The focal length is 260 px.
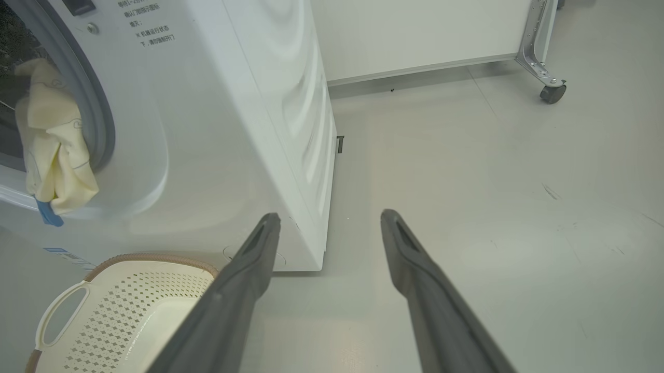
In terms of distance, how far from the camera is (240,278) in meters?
0.072

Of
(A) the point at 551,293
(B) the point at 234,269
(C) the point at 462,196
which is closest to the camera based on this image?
(B) the point at 234,269

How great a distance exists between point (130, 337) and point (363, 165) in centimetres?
61.8

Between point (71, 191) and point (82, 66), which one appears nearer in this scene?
point (82, 66)

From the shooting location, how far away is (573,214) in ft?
1.556

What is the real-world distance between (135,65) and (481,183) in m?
0.619

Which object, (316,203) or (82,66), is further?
(316,203)

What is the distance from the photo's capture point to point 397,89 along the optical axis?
91.0 cm

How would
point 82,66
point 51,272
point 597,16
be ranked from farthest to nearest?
point 597,16, point 51,272, point 82,66

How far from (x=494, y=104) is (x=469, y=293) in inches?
23.32

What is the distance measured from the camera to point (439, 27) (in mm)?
742

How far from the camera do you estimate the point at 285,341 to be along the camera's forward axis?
0.424 meters

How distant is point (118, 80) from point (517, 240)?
2.032ft

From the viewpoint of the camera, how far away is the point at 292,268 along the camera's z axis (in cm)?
46.4

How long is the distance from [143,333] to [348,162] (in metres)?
0.580

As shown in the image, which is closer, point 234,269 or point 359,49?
point 234,269

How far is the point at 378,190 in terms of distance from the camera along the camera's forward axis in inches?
23.99

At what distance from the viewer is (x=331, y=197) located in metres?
0.583

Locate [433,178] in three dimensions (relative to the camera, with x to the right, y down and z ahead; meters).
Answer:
(0.244, -0.013, 0.602)

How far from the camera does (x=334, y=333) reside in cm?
41.8

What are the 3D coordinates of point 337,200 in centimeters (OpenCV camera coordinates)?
(1.8, 3.9, 60.9)

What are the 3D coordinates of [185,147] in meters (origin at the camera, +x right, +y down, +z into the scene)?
(-0.147, -0.037, 0.260)

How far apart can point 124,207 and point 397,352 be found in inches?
18.40
